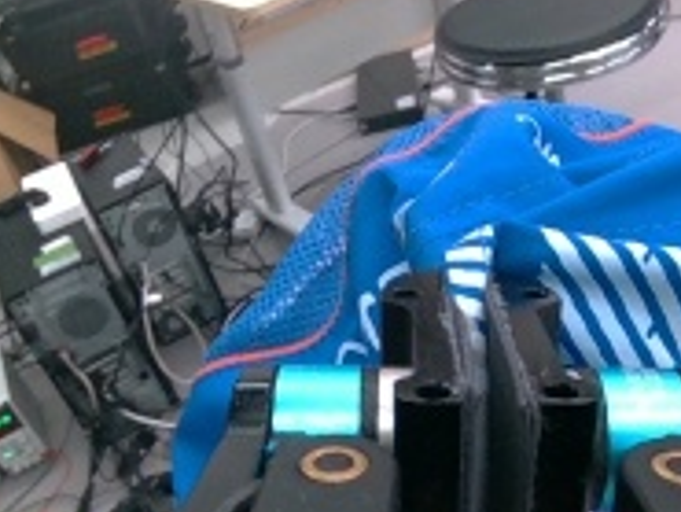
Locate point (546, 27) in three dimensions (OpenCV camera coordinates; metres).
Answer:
(0.276, -0.303, 1.066)

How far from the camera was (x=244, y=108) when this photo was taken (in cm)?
168.6

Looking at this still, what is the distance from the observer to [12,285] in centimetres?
131.5

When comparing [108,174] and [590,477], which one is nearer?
[590,477]

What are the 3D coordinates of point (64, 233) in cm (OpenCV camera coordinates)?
(-46.8, -3.6, 139.9)

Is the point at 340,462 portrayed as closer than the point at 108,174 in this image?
Yes

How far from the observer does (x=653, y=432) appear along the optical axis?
78 millimetres

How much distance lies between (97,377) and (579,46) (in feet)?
3.078

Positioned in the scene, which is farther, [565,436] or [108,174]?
[108,174]

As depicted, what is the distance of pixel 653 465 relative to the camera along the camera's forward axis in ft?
0.225

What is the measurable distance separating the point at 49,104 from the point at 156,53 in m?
0.363

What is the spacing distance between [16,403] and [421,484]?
1491 millimetres

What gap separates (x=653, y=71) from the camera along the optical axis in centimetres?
209.8

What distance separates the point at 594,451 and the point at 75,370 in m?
1.377

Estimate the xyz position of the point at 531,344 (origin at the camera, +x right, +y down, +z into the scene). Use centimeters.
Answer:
(2.2, 1.0, 9.1)

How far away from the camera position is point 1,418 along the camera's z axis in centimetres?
140.7

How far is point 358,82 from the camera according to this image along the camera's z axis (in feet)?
7.858

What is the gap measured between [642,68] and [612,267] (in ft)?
7.182

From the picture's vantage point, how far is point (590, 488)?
8.1 cm

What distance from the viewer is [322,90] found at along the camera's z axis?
254.4cm

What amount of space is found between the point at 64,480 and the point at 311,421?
1.484 metres
